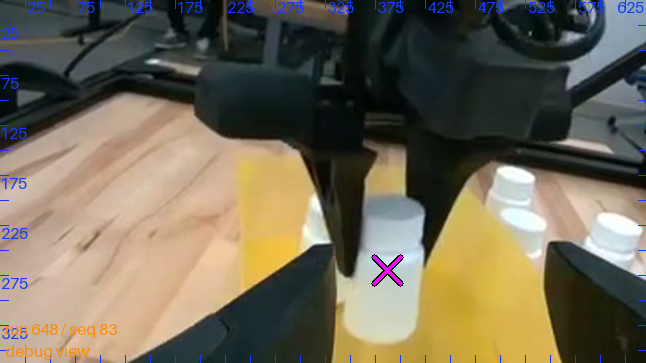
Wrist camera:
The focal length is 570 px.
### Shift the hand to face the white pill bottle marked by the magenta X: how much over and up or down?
Left: 15 mm, down: 86 mm.

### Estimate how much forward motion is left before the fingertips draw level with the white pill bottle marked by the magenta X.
149 mm.

